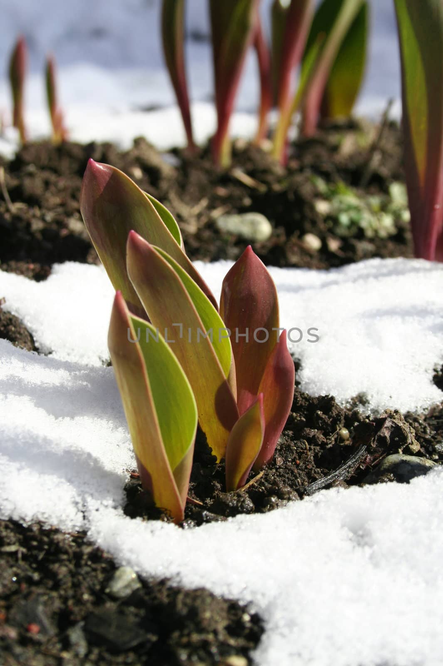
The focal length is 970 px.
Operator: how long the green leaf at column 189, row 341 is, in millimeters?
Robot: ~87 millimeters.
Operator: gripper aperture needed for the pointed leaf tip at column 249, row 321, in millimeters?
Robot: ~21 millimeters.
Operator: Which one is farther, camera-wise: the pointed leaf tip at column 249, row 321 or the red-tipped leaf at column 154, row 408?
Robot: The pointed leaf tip.
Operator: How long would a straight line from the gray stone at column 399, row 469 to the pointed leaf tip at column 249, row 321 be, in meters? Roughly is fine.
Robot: ~0.09 meters.
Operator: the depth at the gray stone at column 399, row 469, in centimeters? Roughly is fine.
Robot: ~39 centimeters.
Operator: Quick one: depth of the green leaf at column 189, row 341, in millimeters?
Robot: ~352 millimeters.
